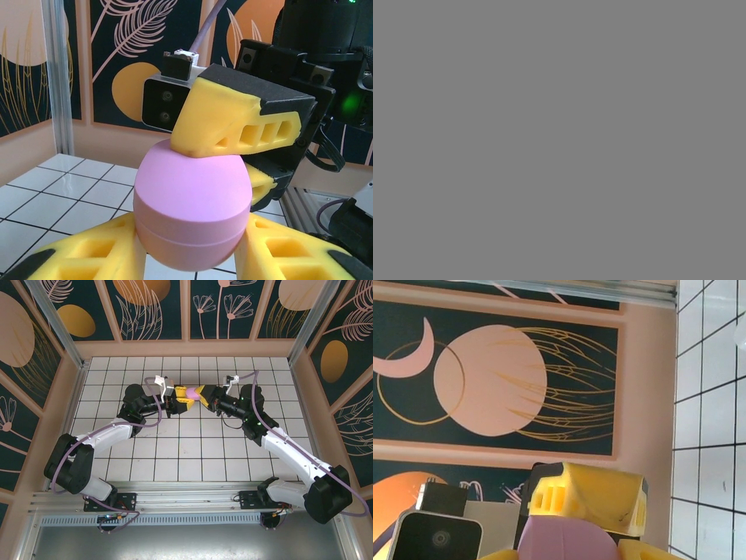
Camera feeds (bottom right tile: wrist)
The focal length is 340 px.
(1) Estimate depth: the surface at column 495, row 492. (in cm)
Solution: 73 cm.
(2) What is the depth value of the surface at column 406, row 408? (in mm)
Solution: 728 mm.
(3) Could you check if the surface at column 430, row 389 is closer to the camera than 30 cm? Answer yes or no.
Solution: No.
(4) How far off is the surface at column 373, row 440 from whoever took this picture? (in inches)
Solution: 28 in.
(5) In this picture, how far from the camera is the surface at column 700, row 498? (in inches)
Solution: 23 in.
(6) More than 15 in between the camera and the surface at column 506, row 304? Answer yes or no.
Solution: Yes.
